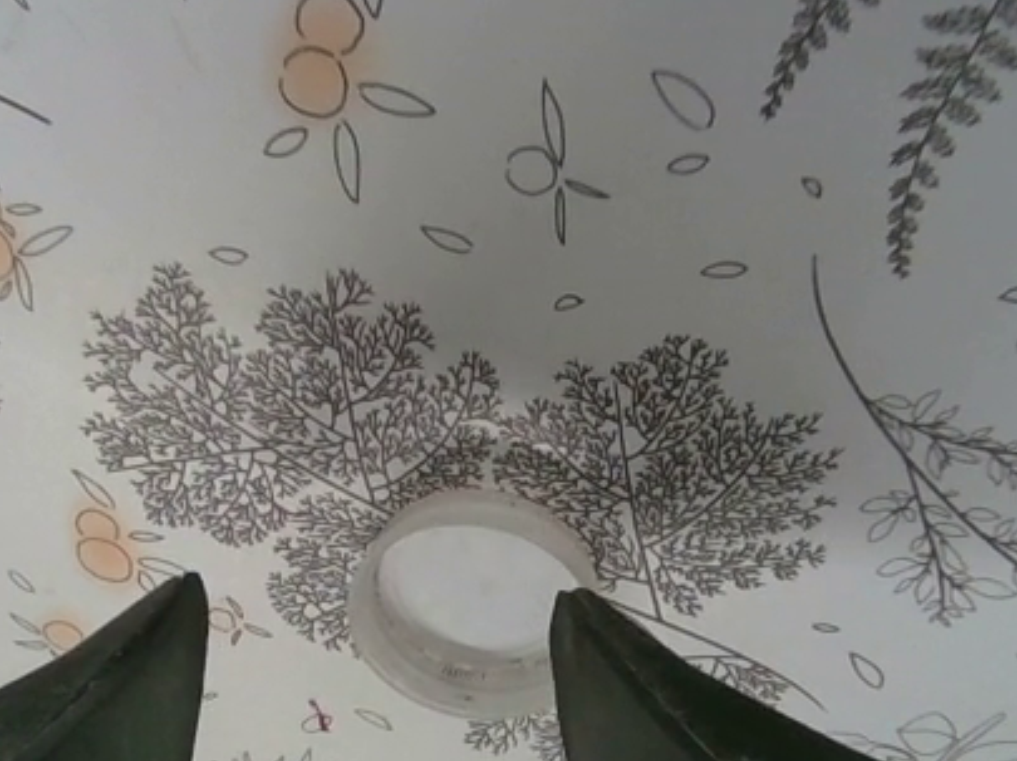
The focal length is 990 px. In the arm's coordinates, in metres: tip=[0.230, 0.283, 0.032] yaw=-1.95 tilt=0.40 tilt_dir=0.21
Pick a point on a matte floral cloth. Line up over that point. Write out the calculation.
Matte floral cloth: pixel (69, 242)
Spot straight below the gripper: (407, 526)
Offset right in the picture ≈ -0.054 m
Offset up in the picture ≈ 0.045 m
Picture right, in the arm's axes = (cos(yaw), sin(yaw)) = (cos(-1.95), sin(-1.95)) = (-0.370, -0.929)
Picture up, in the arm's axes = (-sin(yaw), cos(yaw)) = (0.929, -0.370)
Move = offset right · picture right + offset up · picture up = -0.054 · (-0.370, -0.929) + 0.045 · (0.929, -0.370) = (0.062, 0.034) m
Target = tip + move = (0.230, 0.283) + (0.062, 0.034) = (0.292, 0.317) m
Length of the move = √(0.062² + 0.034²) = 0.071 m
Lined up to begin with (within 0.02 m)? 0.071 ≥ 0.02, so no
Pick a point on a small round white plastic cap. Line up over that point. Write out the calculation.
Small round white plastic cap: pixel (460, 581)
Spot straight below the gripper: (407, 526)
Offset right in the picture ≈ 0.009 m
Offset up in the picture ≈ -0.010 m
Picture right, in the arm's axes = (cos(yaw), sin(yaw)) = (cos(-1.95), sin(-1.95)) = (-0.370, -0.929)
Picture up, in the arm's axes = (-sin(yaw), cos(yaw)) = (0.929, -0.370)
Move = offset right · picture right + offset up · picture up = 0.009 · (-0.370, -0.929) + (-0.010) · (0.929, -0.370) = (-0.013, -0.005) m
Target = tip + move = (0.230, 0.283) + (-0.013, -0.005) = (0.217, 0.278) m
Length of the move = √((-0.013)² + (-0.005)²) = 0.014 m
Lined up to begin with (within 0.02 m)? 0.014 < 0.02, so yes
